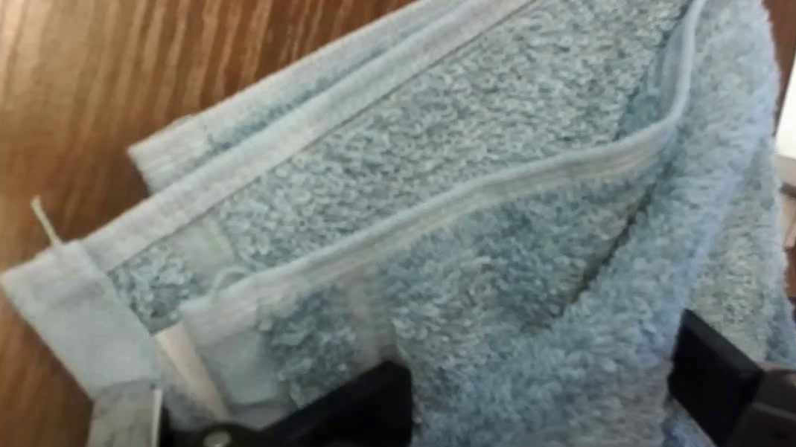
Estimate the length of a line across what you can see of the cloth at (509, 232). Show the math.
Actual size ≈ 17.4 cm
Edges: (58, 248), (779, 223)
Size in pixels = √((779 − 58)² + (248 − 223)²) = 721 px
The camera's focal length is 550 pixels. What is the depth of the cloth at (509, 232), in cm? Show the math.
Distance from the camera = focal length × actual size ÷ size in pixels = 550 × 17.4 ÷ 721 = 13.3 cm
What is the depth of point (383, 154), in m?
0.127
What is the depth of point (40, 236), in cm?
10.9
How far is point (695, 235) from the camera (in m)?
0.134
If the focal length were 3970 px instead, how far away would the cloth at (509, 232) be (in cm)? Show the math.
Distance from the camera = focal length × actual size ÷ size in pixels = 3970 × 17.4 ÷ 721 = 95.8 cm
